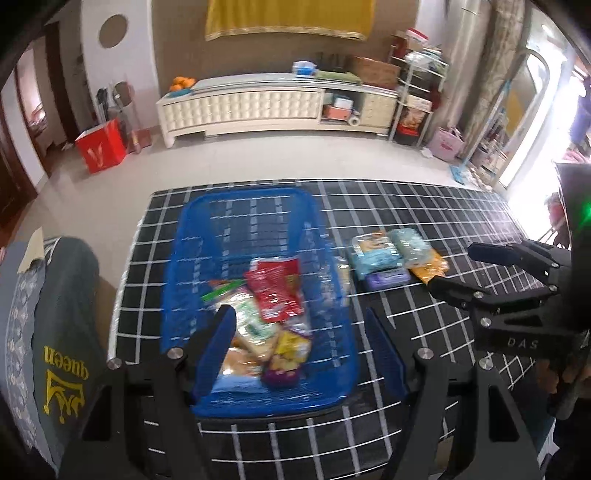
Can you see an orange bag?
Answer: yes
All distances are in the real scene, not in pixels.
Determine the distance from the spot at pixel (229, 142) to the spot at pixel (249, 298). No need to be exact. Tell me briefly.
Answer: I'd say 1.36 metres.
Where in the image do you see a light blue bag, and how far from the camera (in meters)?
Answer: (375, 251), 0.35 metres
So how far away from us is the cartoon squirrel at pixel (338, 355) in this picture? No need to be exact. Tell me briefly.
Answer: The camera can't see the cartoon squirrel from here.
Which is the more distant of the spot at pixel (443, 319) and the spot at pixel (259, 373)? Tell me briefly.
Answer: The farther one is the spot at pixel (443, 319).
